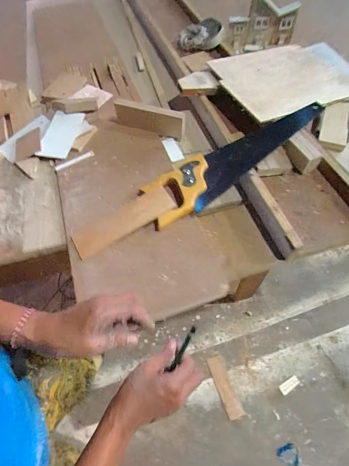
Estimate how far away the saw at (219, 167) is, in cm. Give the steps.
Endpoints: (156, 230), (321, 108)
Actual size ≈ 38.2 cm
Size in the image = sqrt((321 - 156)^2 + (230 - 108)^2) = 205 px
Focal length ≈ 270 px
Distance from the camera = focal length * actual size / size in the image = 270 * 38.2 / 205 = 50.3 cm
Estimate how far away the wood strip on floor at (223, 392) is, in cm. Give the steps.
Endpoints: (211, 356), (238, 419)
Actual size ≈ 25.5 cm
Size in the image = sqrt((238 - 211)^2 + (419 - 356)^2) = 69 px
Distance from the camera = focal length * actual size / size in the image = 270 * 25.5 / 69 = 99.8 cm
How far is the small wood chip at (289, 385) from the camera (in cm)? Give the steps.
Endpoints: (280, 392), (298, 378)
Actual size ≈ 8.3 cm
Size in the image = sqrt((298 - 280)^2 + (392 - 378)^2) = 23 px
Distance from the camera = focal length * actual size / size in the image = 270 * 8.3 / 23 = 97.4 cm
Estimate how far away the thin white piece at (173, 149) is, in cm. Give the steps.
Endpoints: (167, 138), (178, 161)
Actual size ≈ 5.3 cm
Size in the image = sqrt((178 - 167)^2 + (161 - 138)^2) = 25 px
Distance from the camera = focal length * actual size / size in the image = 270 * 5.3 / 25 = 57.2 cm
